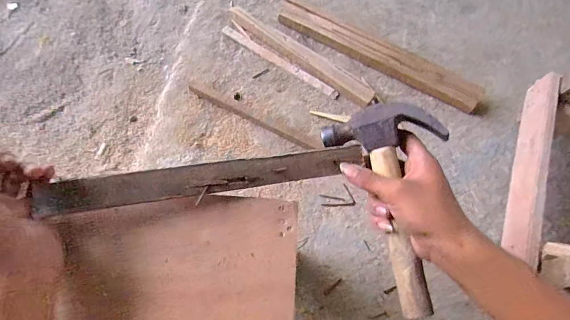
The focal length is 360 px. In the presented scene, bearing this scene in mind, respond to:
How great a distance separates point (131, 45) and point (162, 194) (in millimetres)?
503

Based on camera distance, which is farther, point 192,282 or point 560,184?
point 560,184

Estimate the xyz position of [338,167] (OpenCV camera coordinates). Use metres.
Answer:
(0.057, 0.008, 0.378)

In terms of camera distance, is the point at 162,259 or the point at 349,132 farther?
the point at 349,132

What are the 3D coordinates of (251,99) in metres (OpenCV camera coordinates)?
(-0.062, -0.113, 0.668)

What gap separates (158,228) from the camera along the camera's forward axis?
0.341 m

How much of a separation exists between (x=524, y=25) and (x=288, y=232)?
75.4 centimetres

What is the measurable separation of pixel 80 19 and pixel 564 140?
0.938 m

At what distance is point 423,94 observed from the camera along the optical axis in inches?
27.14

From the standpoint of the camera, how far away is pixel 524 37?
0.745 meters

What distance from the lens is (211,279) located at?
0.331m

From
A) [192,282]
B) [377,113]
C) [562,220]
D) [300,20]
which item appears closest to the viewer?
[192,282]

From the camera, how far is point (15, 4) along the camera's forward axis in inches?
29.34

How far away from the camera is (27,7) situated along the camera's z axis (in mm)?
747

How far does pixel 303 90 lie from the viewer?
68.5cm

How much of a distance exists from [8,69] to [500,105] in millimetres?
940

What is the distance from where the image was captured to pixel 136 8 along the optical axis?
76.5cm

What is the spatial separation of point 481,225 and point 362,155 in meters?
0.319

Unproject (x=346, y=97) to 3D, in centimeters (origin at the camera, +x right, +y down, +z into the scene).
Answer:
(11.6, -11.7, 67.6)

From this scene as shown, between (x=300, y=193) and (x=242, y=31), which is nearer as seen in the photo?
(x=300, y=193)

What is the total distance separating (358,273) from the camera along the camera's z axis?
0.558 m

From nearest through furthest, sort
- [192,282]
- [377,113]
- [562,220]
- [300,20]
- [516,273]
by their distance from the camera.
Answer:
[516,273] → [192,282] → [377,113] → [562,220] → [300,20]

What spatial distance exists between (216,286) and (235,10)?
575mm
